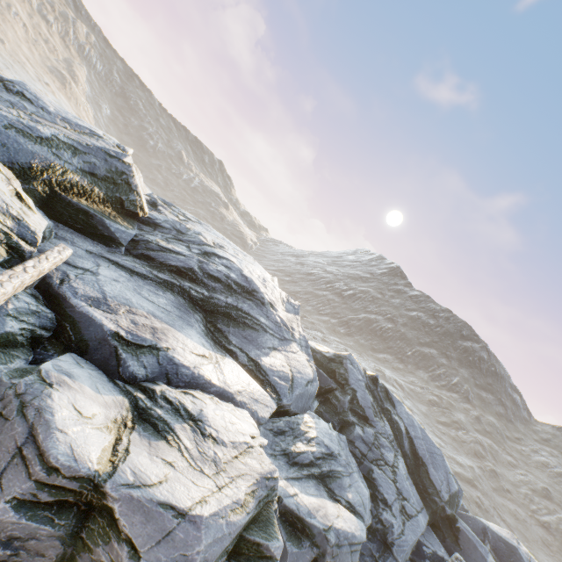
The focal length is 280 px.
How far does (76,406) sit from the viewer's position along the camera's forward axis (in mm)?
6320

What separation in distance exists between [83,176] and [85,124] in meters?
5.23

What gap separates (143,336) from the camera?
30.0ft

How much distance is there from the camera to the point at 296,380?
49.0ft

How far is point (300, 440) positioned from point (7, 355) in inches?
466

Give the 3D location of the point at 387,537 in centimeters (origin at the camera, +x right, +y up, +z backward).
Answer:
(555, -1335, -1461)

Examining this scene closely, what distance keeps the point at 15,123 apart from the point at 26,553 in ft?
40.7

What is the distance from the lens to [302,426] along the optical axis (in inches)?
574

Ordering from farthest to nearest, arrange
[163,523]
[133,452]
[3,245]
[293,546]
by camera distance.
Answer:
[293,546] → [3,245] → [133,452] → [163,523]

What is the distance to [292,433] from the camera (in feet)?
45.6

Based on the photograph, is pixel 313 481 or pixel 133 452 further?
pixel 313 481

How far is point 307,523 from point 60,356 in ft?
33.1

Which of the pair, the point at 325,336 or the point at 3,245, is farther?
the point at 325,336

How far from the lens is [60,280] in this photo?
8984 millimetres

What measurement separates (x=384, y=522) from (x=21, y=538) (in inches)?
640

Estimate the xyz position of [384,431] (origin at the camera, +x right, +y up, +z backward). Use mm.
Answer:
(7103, -10367, -19344)

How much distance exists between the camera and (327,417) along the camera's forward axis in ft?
63.6

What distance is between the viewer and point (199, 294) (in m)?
14.2

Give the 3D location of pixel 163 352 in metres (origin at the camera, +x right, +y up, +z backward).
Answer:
(-3.97, -2.43, -9.52)

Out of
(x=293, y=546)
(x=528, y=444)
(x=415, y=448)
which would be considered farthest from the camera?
(x=528, y=444)

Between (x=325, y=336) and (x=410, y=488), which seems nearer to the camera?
(x=410, y=488)

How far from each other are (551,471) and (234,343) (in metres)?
88.6

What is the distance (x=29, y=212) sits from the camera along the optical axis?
8578 millimetres
